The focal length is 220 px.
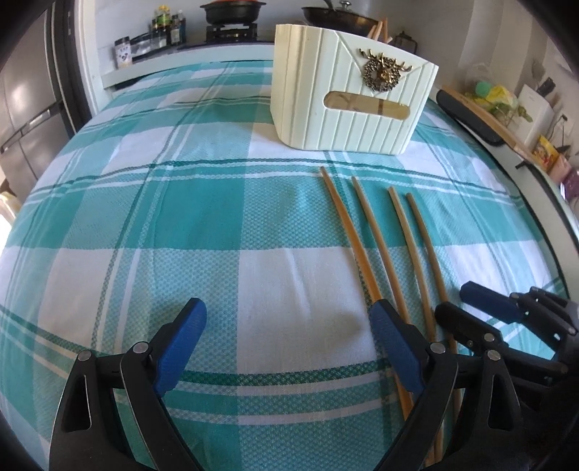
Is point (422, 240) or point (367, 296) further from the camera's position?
point (422, 240)

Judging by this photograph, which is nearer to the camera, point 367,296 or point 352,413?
point 352,413

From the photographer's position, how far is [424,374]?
0.06 metres

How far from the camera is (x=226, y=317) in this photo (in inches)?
4.50

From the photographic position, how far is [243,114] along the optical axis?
9.87 inches

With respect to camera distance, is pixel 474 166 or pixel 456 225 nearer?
pixel 456 225

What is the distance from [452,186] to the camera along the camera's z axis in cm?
21.4

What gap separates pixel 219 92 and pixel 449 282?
0.40 m

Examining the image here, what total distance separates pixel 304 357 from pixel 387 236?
0.10 metres

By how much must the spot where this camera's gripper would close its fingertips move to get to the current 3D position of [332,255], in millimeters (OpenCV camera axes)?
(29, -25, 12)

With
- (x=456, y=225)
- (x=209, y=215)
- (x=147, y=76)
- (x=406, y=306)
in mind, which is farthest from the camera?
(x=147, y=76)

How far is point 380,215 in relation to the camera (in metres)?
0.17

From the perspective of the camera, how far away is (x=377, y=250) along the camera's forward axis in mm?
149

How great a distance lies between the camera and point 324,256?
142mm

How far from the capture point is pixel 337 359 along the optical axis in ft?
0.34

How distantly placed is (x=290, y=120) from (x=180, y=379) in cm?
21.7

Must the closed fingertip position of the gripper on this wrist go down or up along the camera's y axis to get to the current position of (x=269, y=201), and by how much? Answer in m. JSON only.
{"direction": "up", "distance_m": 0.064}

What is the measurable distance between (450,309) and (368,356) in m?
0.06

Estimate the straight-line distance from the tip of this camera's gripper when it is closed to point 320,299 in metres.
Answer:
0.02

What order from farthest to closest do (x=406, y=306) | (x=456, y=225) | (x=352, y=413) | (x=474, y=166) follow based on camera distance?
(x=474, y=166), (x=456, y=225), (x=406, y=306), (x=352, y=413)

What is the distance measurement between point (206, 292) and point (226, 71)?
0.51 m

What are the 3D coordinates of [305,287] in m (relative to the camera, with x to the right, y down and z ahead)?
(0.010, 0.028, 0.129)

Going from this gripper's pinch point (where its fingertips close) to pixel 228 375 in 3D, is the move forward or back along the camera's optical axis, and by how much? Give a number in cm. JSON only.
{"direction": "back", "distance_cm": 3.4}

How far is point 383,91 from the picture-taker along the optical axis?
160 millimetres

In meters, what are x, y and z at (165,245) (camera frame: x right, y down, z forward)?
(-0.082, 0.004, 0.136)

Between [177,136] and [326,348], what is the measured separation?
25.2 centimetres

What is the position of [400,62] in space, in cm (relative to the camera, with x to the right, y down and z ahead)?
(10.0, -15.8, 13.3)
